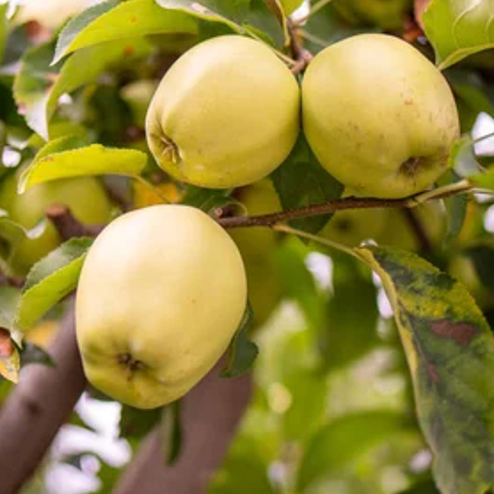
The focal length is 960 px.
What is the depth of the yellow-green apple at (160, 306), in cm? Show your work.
Edge pixels: (157, 205), (157, 408)
True size ≈ 12.9 cm
Size in pixels = 408 - 205 = 203 px
Depth = focal length · true size / size in pixels = 960 · 12.9 / 203 = 61.0 cm
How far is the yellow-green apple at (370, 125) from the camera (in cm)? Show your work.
Edge pixels: (379, 33), (379, 198)
True size ≈ 10.6 cm
Size in pixels = 198 - 33 = 165 px
Depth = focal length · true size / size in pixels = 960 · 10.6 / 165 = 61.7 cm
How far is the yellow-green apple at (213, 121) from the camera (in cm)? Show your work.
Edge pixels: (146, 112), (300, 112)
True size ≈ 10.0 cm
Size in pixels = 300 - 146 = 154 px
Depth = focal length · true size / size in pixels = 960 · 10.0 / 154 = 62.3 cm
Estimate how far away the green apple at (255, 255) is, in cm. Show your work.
Edge pixels: (255, 183), (256, 331)
True size ≈ 15.1 cm
Size in pixels = √((256 - 255)² + (331 - 183)²) = 148 px
Depth = focal length · true size / size in pixels = 960 · 15.1 / 148 = 97.9 cm
